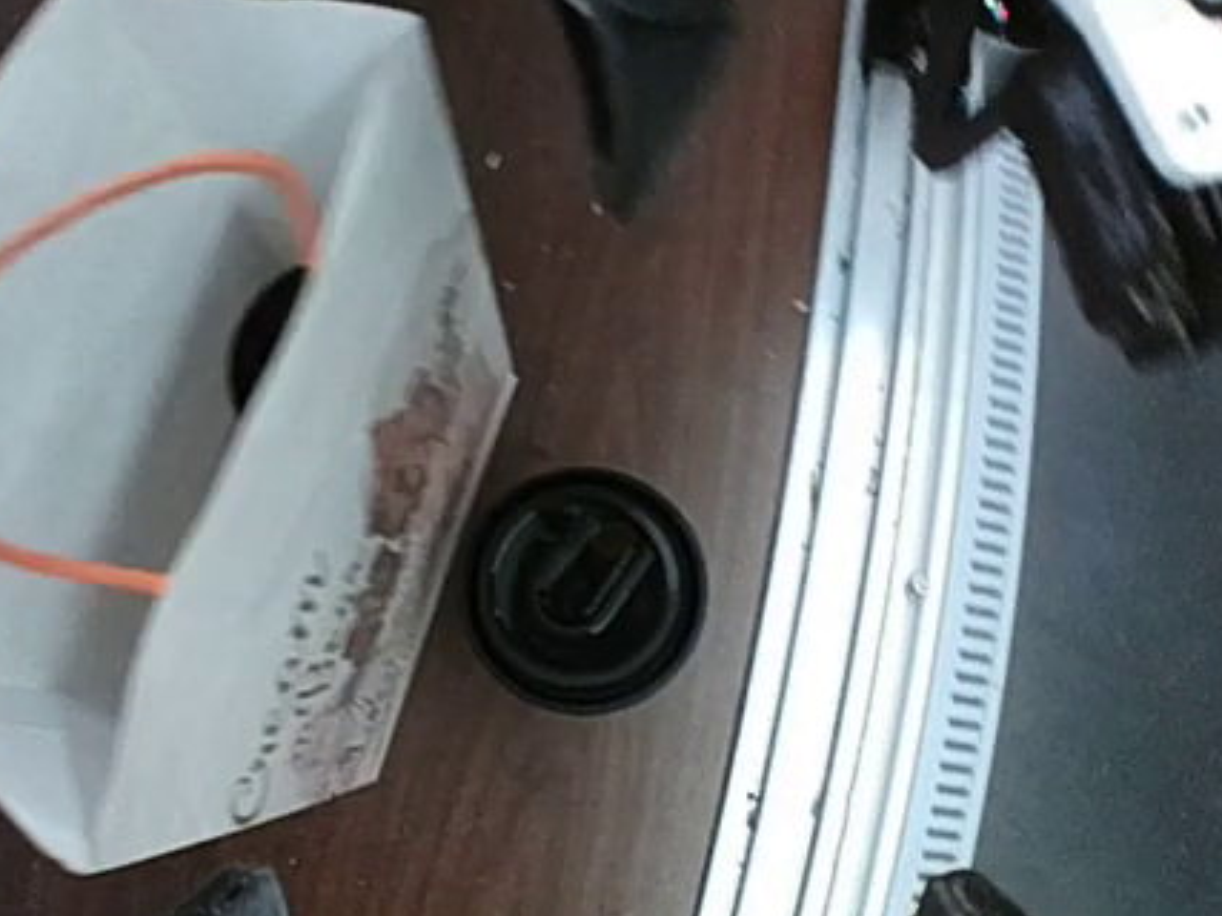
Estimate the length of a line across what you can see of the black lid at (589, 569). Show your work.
Real span ~ 9.2 cm
Opposite edges: (589, 470), (589, 711)
Span in pixels = 711 - 470 = 241 px
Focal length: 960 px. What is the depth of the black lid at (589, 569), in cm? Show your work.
Depth = focal length * real span / span in pixels = 960 * 9.2 / 241 = 36.6 cm
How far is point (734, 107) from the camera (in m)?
0.53
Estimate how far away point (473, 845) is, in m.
0.41
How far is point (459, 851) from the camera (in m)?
0.41
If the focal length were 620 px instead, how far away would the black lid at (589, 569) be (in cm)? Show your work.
Depth = focal length * real span / span in pixels = 620 * 9.2 / 241 = 23.7 cm
